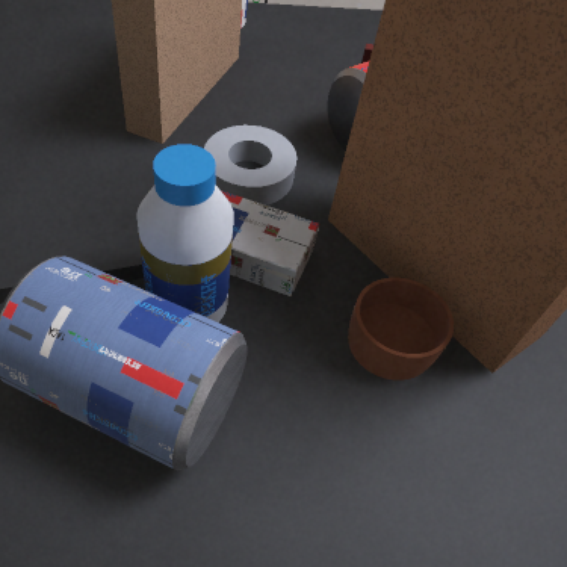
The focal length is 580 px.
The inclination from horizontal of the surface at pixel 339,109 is 90 degrees.
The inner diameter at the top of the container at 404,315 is 52 mm.
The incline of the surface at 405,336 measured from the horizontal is 0 degrees.
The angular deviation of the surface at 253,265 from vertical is 1 degree.
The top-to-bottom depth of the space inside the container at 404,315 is 22 mm.
